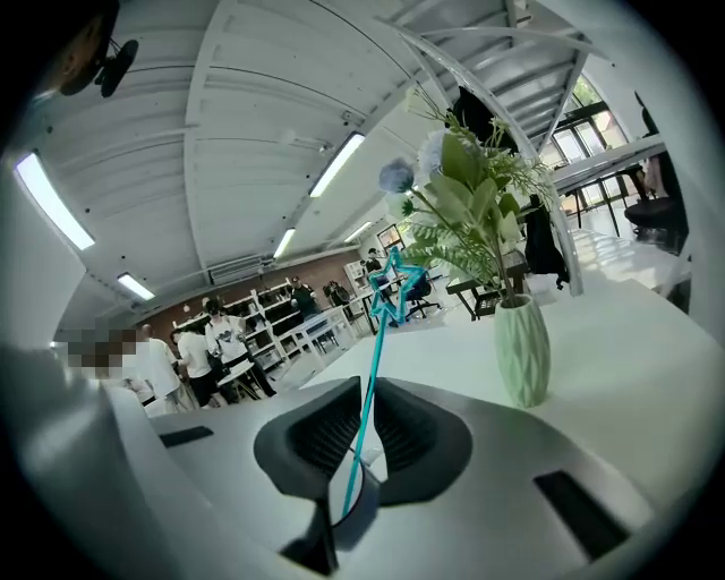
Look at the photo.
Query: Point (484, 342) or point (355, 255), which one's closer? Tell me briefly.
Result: Of the two, point (355, 255) and point (484, 342), the one nearest the camera is point (484, 342).
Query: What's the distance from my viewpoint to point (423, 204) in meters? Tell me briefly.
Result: The estimated depth of point (423, 204) from the camera is 0.16 metres.
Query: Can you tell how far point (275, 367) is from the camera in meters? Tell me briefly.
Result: The range from the camera to point (275, 367) is 3.92 metres.
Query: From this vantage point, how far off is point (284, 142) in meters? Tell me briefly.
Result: Point (284, 142) lies at roughly 1.41 metres from the camera.
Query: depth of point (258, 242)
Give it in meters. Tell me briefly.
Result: The distance between the lens and point (258, 242) is 3.88 metres.
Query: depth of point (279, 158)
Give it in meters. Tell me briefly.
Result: Point (279, 158) sits 1.90 metres from the camera.
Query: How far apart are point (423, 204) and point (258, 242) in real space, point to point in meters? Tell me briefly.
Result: The Euclidean distance from point (423, 204) to point (258, 242) measures 4.77 metres.
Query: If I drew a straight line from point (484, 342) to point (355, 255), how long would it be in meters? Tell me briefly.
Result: The Euclidean distance from point (484, 342) to point (355, 255) measures 5.79 metres.
